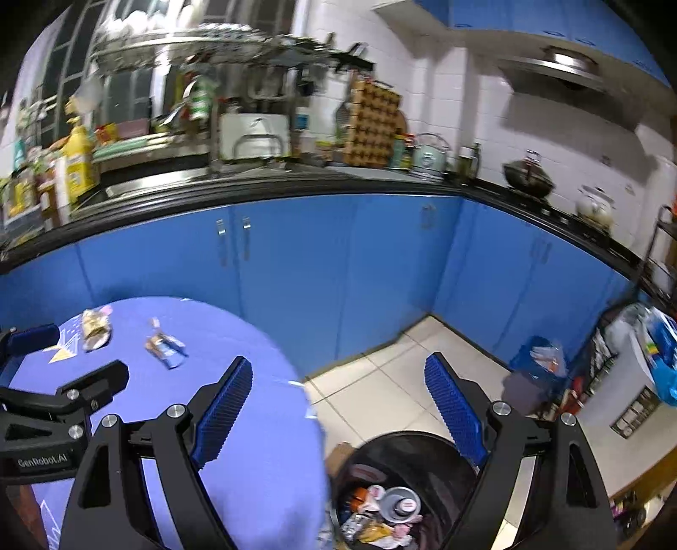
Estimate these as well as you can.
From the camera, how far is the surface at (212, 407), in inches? 3.0 in.
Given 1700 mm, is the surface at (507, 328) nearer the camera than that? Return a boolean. True
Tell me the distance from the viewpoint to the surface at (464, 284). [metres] 1.253 m.
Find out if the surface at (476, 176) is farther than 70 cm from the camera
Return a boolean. True
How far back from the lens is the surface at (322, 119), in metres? 1.054 m.
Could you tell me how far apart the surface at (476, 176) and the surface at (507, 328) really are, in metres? 1.012 m.
